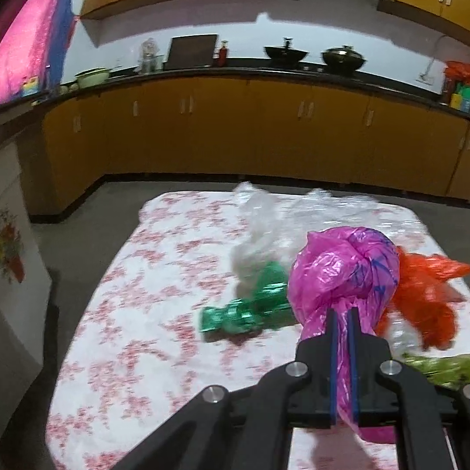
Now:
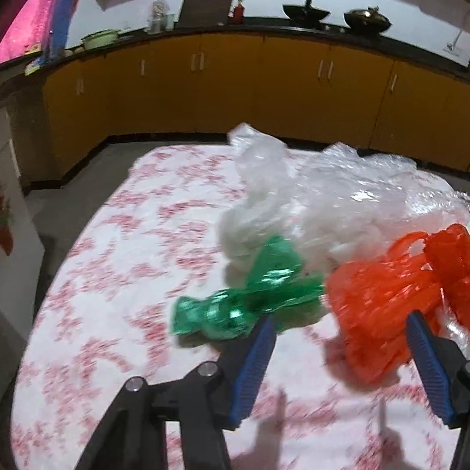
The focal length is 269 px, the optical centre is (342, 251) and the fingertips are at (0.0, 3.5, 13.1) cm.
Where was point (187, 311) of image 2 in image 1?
[211, 315]
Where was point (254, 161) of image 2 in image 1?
[254, 210]
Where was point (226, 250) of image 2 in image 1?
[236, 273]
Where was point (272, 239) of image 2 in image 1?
[269, 264]
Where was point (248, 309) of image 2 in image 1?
[255, 312]
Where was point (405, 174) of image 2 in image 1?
[367, 211]
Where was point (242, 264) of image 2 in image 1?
[248, 283]
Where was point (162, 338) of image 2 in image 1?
[191, 337]
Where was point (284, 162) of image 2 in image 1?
[275, 210]
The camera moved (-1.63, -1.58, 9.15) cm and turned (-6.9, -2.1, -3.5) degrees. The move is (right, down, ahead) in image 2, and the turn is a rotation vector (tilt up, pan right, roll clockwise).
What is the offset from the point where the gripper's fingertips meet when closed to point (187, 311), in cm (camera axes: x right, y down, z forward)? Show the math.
In image 1: (211, 315)
Lens distortion: large, but it mostly cancels out here
Corrected for the turn = (211, 315) rotated by (6.9, 2.1, 3.5) degrees = (223, 273)
Parallax in y = 273 - 311 = -38 px
Pixels from centre = 273 - 251 = 22 px
Depth = (focal length * move down - pixels from centre * move ahead) / parallax = (269 * (-1.58) - 22 * 9.15) / (-38) = (-425.02 - 201.3) / (-38) = -626.32 / (-38) = 16.5 cm
Right of the camera ≈ -11.1 cm
Down from the camera ≈ 4.3 cm
From the fingertips = (right, down, depth) - fingertips = (-11.1, 4.3, 16.5) - (0.0, 3.5, 13.1) = (-11.1, 0.8, 3.4) cm
Between the fingers? no
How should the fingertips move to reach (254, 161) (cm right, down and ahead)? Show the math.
In image 1: (254, 210)
Lens distortion: too large to triangulate
Depth ≈ 19.6 cm
Right of the camera ≈ -7.0 cm
Down from the camera ≈ -7.1 cm
From the fingertips = (right, down, depth) - fingertips = (-7.0, -7.1, 19.6) - (0.0, 3.5, 13.1) = (-7.0, -10.6, 6.5) cm
Between the fingers? no
